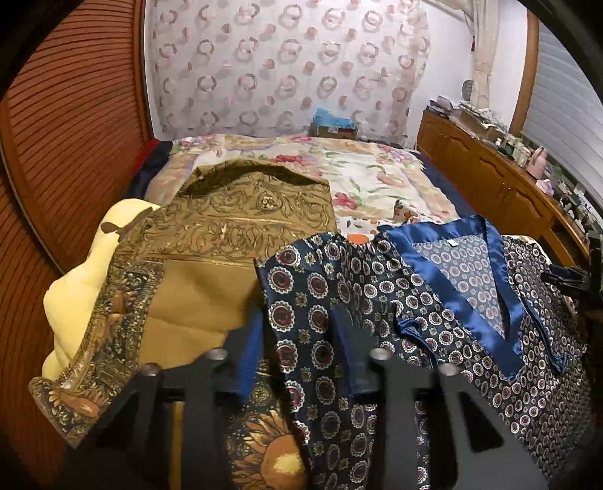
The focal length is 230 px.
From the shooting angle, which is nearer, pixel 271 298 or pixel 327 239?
pixel 271 298

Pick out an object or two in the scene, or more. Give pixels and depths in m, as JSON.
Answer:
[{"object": "spotted curtain", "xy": [286, 64], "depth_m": 1.332}, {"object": "brown embroidered cloth", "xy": [234, 226], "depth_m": 0.158}, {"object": "floral bedspread", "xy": [377, 177], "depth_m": 0.956}]

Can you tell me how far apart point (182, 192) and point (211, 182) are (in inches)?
1.21

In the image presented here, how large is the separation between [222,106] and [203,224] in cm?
182.0

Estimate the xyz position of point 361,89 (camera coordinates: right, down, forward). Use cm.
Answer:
(51.4, -131.3, 151.4)

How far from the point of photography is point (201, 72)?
49.28 inches

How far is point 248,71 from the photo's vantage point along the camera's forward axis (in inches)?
52.21

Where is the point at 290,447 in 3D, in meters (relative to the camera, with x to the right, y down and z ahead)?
(-0.004, 0.092, 0.078)

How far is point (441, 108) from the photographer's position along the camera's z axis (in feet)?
4.78

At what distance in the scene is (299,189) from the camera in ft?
0.65

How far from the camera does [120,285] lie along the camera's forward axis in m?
0.13

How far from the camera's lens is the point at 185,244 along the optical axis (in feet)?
0.49

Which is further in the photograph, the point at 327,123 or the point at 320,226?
the point at 327,123

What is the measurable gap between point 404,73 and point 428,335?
2.09m

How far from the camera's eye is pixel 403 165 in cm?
108.7

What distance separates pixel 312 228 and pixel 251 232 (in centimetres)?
4.7

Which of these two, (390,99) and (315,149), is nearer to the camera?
(315,149)

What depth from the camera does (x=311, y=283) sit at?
12.7 centimetres
